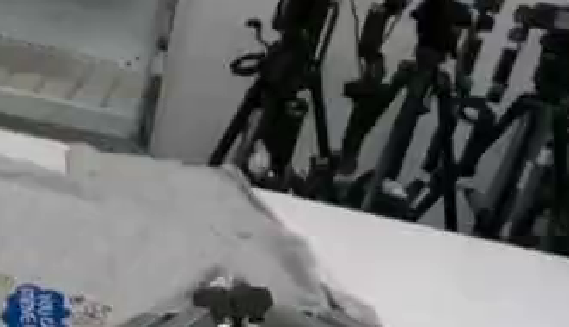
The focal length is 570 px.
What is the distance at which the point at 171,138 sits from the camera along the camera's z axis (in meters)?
1.452

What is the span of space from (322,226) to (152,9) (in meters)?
0.862

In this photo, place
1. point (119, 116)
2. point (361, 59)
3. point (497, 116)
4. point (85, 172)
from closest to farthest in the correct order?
1. point (85, 172)
2. point (119, 116)
3. point (361, 59)
4. point (497, 116)

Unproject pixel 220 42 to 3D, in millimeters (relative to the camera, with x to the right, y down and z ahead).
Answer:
(-162, -300, 1413)

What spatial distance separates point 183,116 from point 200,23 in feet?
0.768

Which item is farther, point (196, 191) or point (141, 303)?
point (196, 191)

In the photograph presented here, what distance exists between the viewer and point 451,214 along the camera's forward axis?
1262mm

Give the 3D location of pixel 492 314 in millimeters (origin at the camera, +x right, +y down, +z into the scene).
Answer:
(154, 113, 444)

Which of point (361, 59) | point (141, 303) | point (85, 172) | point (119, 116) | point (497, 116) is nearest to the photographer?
point (141, 303)

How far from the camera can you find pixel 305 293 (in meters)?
0.390

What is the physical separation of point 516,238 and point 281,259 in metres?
0.852

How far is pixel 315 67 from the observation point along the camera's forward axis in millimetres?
967

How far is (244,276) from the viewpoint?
392 millimetres

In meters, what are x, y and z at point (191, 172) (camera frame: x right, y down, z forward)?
(-0.093, 0.009, 0.555)

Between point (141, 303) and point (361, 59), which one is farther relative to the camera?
point (361, 59)

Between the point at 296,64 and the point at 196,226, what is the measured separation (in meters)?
0.575

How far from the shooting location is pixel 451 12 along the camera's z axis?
1.100 m

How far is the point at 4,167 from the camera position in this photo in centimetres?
45.0

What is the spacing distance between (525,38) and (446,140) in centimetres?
31.2

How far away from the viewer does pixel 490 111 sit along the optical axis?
51.75 inches

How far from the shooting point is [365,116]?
108.8 cm

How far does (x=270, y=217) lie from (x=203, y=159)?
1.010 metres

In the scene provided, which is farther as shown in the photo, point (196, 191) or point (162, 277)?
point (196, 191)
